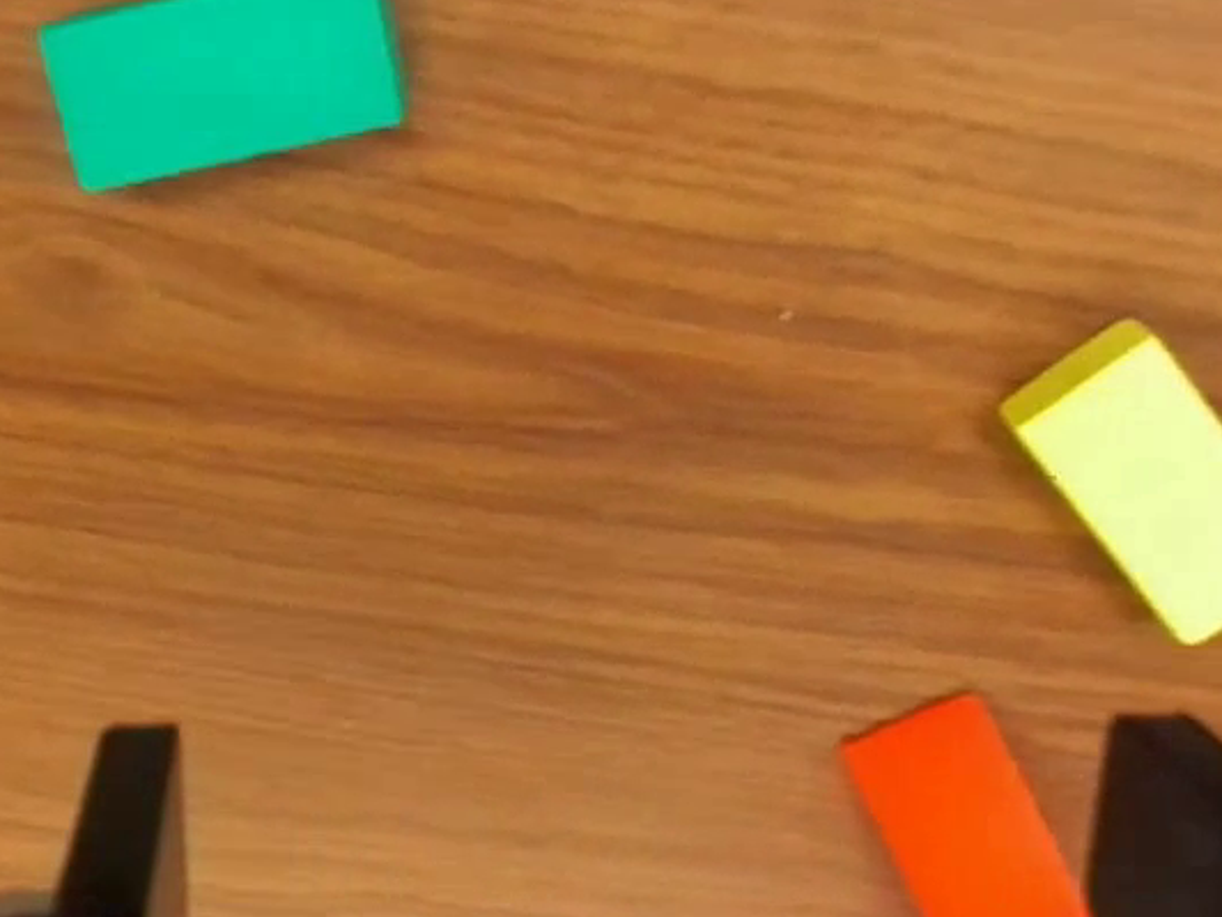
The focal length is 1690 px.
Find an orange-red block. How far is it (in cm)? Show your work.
Position in the image: (977, 851)
Endpoints: (907, 893), (1046, 822)
Apparent span = √((1046 − 907)² + (893 − 822)²) = 156 px
Real span ≈ 3.3 cm
Depth = focal length × real span / apparent span = 1690 × 3.3 / 156 = 35.8 cm
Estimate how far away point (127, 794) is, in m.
0.140
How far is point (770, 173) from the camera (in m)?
0.319
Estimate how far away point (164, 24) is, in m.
0.281
